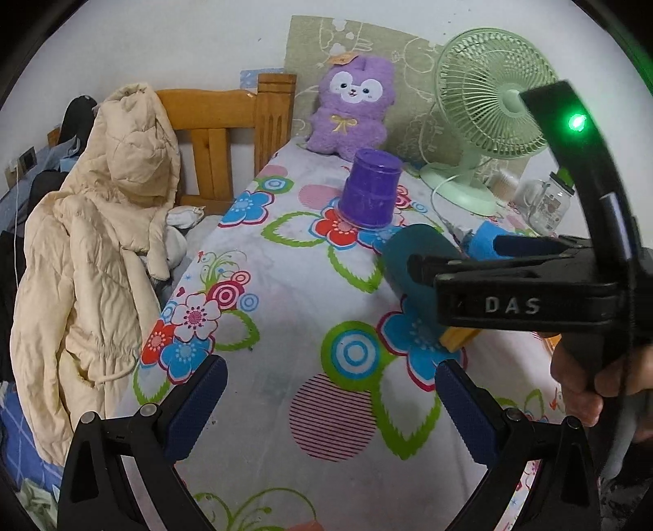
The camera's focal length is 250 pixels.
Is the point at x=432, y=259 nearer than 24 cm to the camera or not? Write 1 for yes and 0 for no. 1
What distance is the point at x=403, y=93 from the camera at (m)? approximately 0.381 m
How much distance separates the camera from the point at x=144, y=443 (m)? approximately 0.047 m
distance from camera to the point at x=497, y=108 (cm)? approximately 21.5 cm
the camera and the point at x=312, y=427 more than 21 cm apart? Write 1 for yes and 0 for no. 0
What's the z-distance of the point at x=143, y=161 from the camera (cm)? approximately 32.4 cm
